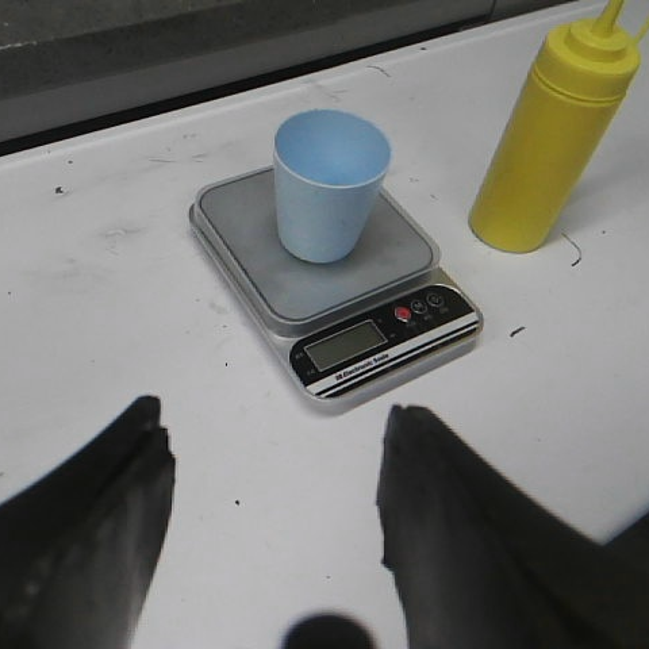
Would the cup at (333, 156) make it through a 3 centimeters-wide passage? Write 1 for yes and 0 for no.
0
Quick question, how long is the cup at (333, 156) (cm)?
10.0 centimeters
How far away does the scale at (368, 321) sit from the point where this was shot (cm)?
45.2 centimeters
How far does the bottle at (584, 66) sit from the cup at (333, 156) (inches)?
6.5 inches
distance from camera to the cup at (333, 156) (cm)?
45.4 centimeters
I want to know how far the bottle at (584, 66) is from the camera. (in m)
0.415 meters
